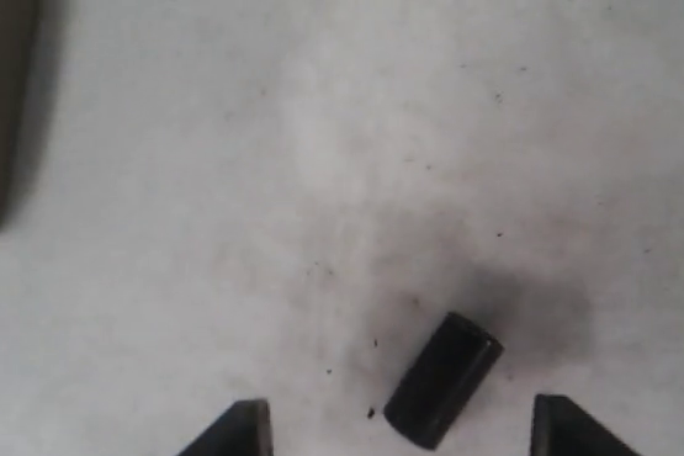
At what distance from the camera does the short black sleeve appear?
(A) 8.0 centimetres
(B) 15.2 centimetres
(B)

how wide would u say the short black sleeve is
1.7 centimetres.

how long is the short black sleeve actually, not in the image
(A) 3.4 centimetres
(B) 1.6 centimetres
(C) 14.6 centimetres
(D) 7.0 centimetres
(A)

